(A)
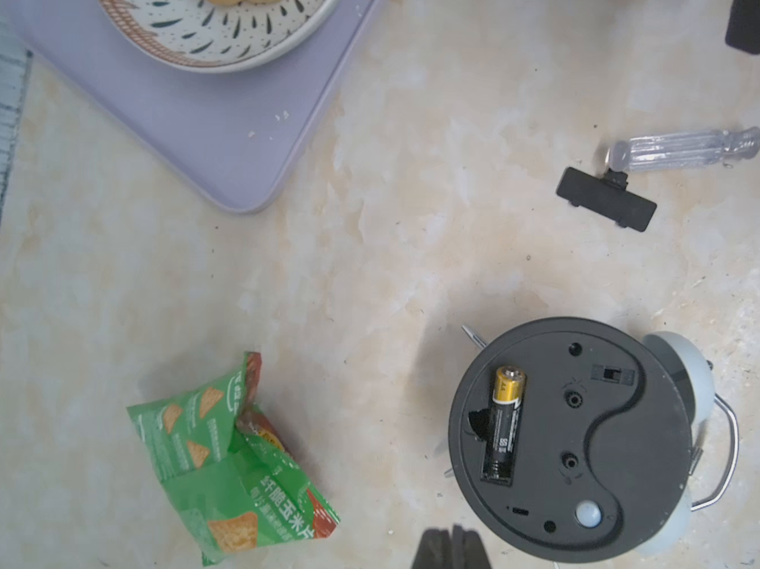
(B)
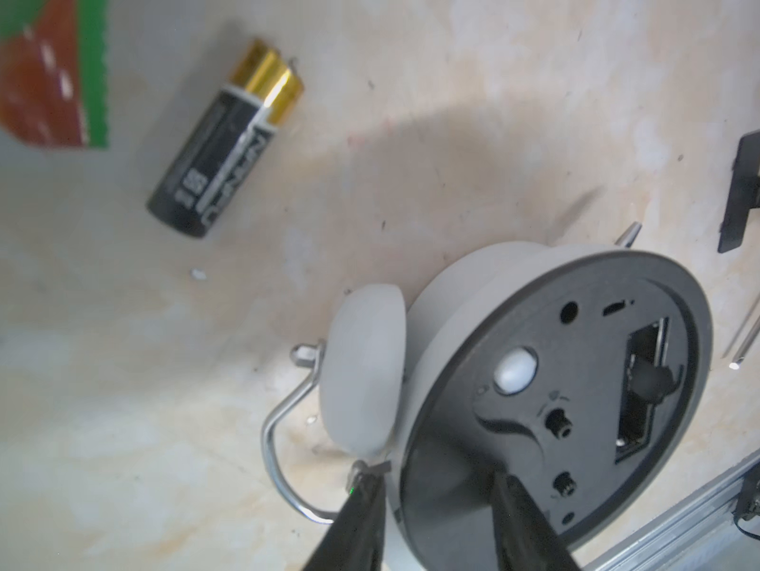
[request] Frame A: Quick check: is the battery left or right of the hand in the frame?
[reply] right
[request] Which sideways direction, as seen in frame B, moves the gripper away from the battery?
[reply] right
